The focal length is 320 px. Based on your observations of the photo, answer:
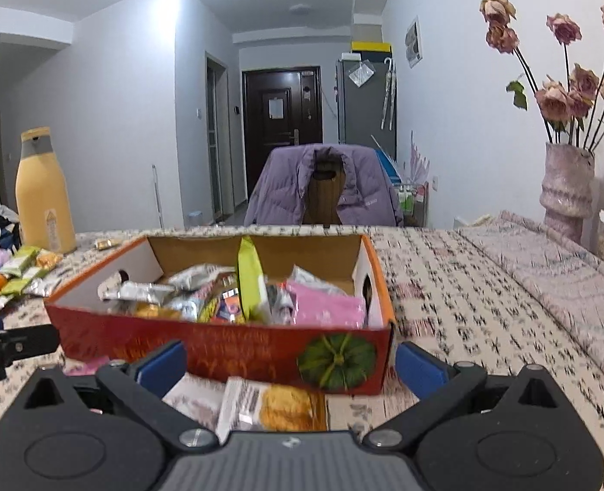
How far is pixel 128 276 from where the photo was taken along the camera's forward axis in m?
0.386

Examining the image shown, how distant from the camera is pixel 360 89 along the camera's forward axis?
9.183 feet

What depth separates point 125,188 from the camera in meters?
2.736

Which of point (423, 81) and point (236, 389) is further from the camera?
point (423, 81)

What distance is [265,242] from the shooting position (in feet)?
1.429

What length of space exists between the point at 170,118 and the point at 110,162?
0.769 m

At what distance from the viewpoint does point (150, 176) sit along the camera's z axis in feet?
8.867

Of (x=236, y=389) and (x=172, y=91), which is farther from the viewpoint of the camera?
(x=172, y=91)

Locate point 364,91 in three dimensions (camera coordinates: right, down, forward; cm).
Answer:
(60.0, -148.3, 280.4)

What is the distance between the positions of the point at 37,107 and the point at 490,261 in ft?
13.744

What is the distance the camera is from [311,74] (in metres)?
4.324

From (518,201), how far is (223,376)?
3.511 feet

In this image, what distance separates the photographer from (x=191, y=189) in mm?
2995

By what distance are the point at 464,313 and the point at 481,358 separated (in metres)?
0.089

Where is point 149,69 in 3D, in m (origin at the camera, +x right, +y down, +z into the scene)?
(-1.375, -1.648, 2.389)

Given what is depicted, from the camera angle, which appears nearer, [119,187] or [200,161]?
[119,187]

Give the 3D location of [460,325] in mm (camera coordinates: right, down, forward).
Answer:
(179, 87, 324)

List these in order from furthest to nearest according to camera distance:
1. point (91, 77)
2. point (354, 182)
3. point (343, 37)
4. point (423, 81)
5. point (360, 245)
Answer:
point (343, 37) → point (91, 77) → point (423, 81) → point (354, 182) → point (360, 245)

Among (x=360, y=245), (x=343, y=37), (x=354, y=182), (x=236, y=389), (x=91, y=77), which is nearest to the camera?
(x=236, y=389)

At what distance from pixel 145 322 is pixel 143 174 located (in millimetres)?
2911

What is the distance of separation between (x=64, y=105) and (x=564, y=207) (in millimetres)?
3897

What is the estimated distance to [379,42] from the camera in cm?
312.4

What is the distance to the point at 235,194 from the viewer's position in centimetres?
450.2
